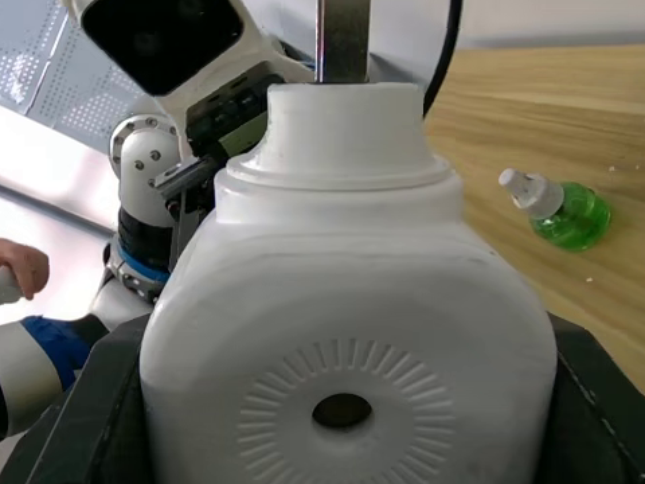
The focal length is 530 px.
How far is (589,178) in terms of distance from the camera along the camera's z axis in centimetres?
40.5

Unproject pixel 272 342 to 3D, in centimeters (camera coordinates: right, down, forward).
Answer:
(-0.6, 1.3, 6.5)

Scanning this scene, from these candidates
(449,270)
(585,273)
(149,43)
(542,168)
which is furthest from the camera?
(542,168)

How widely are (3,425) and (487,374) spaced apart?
318 mm

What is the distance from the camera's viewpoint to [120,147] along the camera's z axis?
0.285m

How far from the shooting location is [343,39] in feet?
0.257

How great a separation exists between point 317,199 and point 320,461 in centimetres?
3.7

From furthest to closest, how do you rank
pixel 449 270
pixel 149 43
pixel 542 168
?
pixel 542 168
pixel 149 43
pixel 449 270

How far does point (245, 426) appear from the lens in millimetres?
69

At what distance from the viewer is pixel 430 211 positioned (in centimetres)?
7.0

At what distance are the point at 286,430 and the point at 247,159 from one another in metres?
0.039

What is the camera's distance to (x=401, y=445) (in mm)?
73

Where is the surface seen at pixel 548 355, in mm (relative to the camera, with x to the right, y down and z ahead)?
(30, 15, 71)

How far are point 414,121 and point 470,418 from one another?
4.1cm

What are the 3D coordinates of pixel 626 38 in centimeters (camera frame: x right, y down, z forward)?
(24.0, -16.0, 43.4)

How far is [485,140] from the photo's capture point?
530 mm

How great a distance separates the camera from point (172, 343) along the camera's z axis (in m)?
0.065

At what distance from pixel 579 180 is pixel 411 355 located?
39.3cm

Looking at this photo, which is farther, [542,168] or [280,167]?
[542,168]

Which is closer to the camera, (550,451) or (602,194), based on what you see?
(550,451)

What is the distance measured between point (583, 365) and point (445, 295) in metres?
0.025

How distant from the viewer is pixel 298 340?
66 mm
